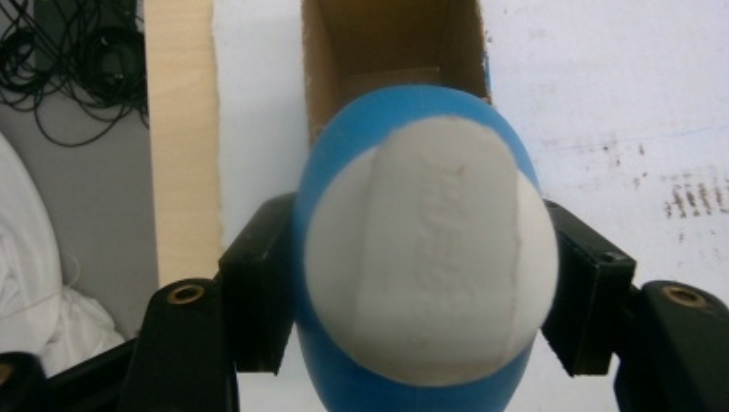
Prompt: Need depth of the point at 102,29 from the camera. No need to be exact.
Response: 43 in

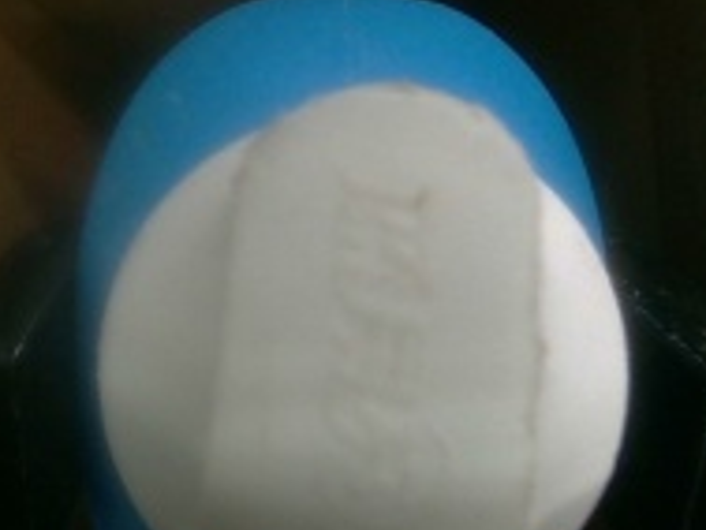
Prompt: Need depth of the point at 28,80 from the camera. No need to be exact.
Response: 4 in

